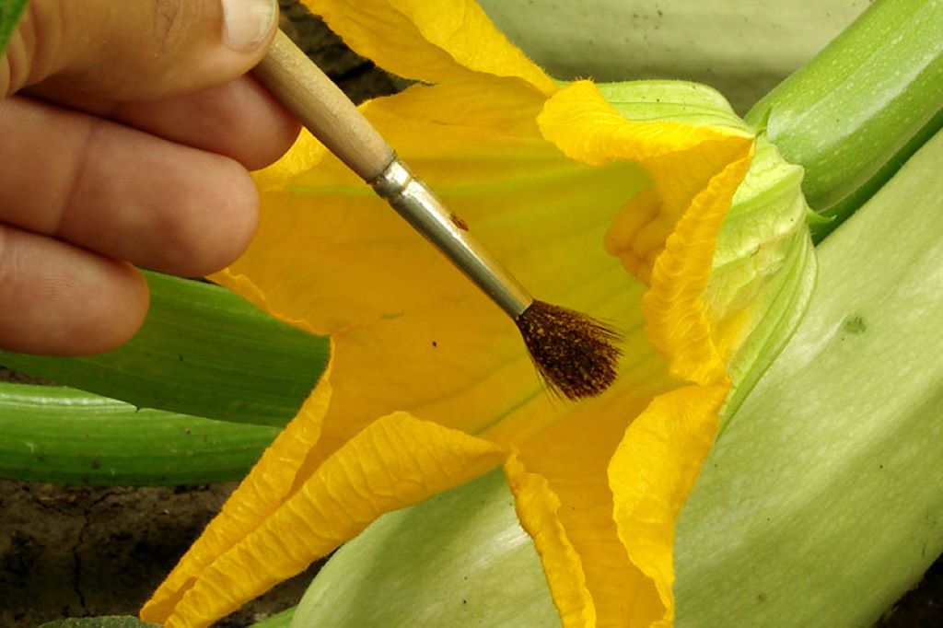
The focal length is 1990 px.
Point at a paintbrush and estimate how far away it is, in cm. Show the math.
Pixel: (390, 179)
Endpoints: (269, 53), (605, 388)
Apparent size = √((605 − 269)² + (388 − 53)²) = 474 px
Real size ≈ 7.4 cm
Depth = focal length × real size / apparent size = 1990 × 7.4 / 474 = 31.1 cm
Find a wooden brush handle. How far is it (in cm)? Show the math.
Pixel: (323, 108)
Endpoints: (269, 49), (382, 171)
Apparent size = √((382 − 269)² + (171 − 49)²) = 166 px
Real size ≈ 2.5 cm
Depth = focal length × real size / apparent size = 1990 × 2.5 / 166 = 30.0 cm
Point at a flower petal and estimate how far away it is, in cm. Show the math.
Pixel: (325, 511)
Endpoints: (142, 616), (461, 432)
Apparent size = √((461 − 142)² + (616 − 432)²) = 368 px
Real size ≈ 5.8 cm
Depth = focal length × real size / apparent size = 1990 × 5.8 / 368 = 31.4 cm
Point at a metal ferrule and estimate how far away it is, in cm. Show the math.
Pixel: (449, 236)
Endpoints: (384, 171), (523, 309)
Apparent size = √((523 − 384)² + (309 − 171)²) = 196 px
Real size ≈ 3.1 cm
Depth = focal length × real size / apparent size = 1990 × 3.1 / 196 = 31.5 cm
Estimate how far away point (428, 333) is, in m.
0.35
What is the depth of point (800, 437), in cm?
36.2
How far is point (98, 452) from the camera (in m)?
0.45
